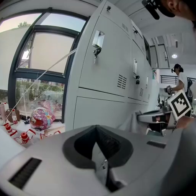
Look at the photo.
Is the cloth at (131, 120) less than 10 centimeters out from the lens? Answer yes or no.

no

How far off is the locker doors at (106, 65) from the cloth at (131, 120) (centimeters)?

24.7 centimeters

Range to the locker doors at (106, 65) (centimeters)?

21.7 centimeters

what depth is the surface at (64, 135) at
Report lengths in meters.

0.065 meters

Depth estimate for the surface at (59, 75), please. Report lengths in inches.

26.6 inches

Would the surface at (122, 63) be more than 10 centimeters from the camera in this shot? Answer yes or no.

yes

